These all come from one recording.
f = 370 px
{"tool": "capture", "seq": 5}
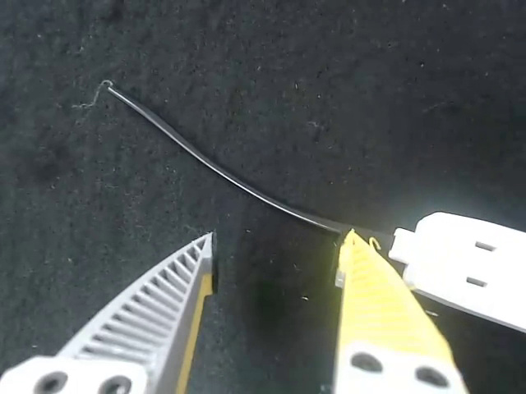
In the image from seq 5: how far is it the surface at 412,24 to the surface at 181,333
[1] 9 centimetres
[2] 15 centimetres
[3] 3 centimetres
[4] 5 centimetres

[2] 15 centimetres

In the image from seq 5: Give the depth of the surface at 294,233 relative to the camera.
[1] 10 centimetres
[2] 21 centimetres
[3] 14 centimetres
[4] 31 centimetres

[3] 14 centimetres

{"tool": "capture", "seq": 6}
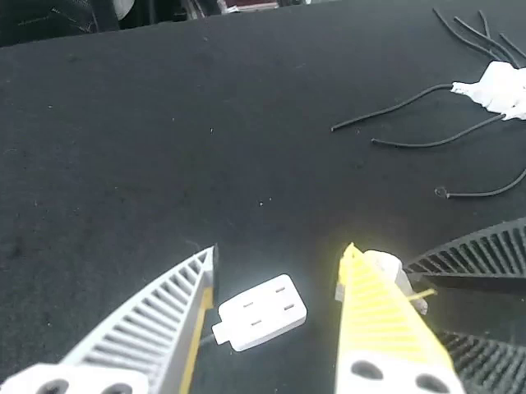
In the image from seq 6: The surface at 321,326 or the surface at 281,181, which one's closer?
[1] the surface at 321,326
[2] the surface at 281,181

[1] the surface at 321,326

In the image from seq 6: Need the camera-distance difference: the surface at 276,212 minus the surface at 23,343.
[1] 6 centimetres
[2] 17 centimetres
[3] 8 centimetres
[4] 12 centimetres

[1] 6 centimetres

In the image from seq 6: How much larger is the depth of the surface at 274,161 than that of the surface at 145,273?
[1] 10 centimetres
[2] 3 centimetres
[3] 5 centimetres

[3] 5 centimetres

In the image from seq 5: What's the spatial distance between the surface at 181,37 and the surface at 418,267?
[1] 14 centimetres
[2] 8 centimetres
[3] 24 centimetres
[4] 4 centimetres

[1] 14 centimetres

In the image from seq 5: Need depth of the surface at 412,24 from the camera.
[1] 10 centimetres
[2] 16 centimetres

[2] 16 centimetres

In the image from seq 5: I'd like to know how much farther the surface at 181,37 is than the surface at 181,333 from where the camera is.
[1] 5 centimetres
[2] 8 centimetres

[2] 8 centimetres

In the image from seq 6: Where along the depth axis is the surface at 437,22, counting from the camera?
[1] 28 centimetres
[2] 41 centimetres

[2] 41 centimetres

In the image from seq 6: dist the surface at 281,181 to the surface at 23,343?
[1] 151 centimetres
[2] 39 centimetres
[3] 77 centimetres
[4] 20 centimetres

[4] 20 centimetres

